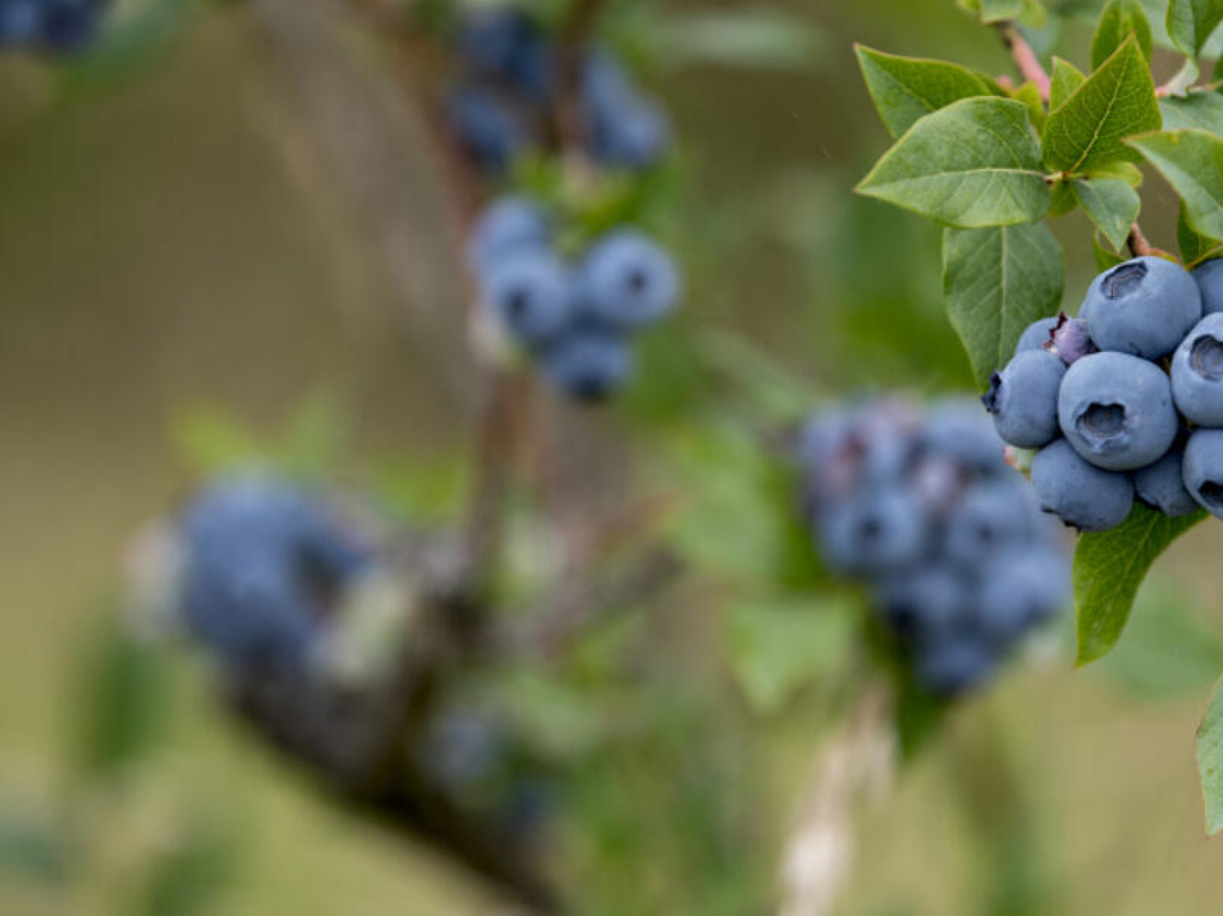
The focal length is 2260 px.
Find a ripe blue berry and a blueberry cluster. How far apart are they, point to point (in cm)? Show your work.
Ripe blue berry: at (1141, 307), depth ≈ 27.9 cm
Blueberry cluster: at (1216, 401), depth ≈ 27.5 cm
Offset across the image ≈ 1.4 cm
Depth offset = 27.9 - 27.5 = 0.4 cm
Distance = √(offset across the image² + depth offset²) = √(1.4² + 0.4²) = 1.5 cm
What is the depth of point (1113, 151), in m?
0.291
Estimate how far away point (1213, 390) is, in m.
0.275
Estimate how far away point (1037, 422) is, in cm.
28.4
